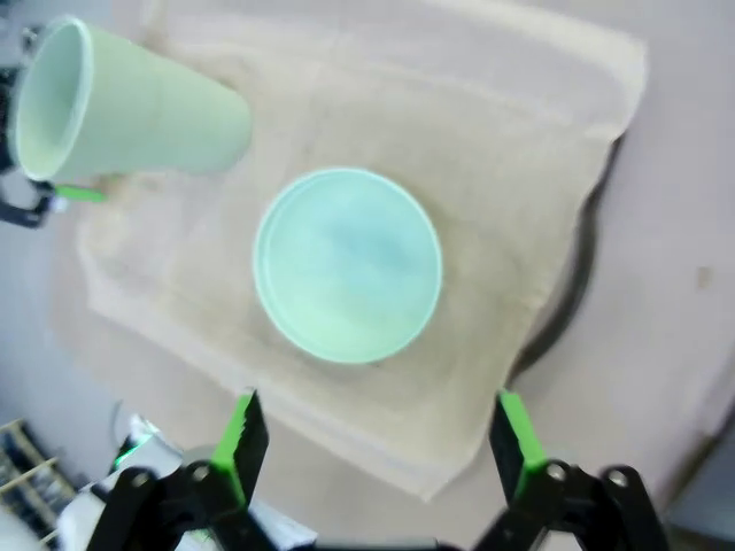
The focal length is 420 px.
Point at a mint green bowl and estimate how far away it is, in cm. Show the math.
Position in the image: (348, 251)
Opposite edges: (347, 169), (347, 363)
Size in pixels = 363 - 169 = 194 px
Physical size ≈ 11.2 cm
Distance from the camera = focal length · physical size / size in pixels = 420 · 11.2 / 194 = 24.2 cm
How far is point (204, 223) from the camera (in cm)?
31.7
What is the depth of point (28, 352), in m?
1.99
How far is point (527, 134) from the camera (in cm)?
23.6
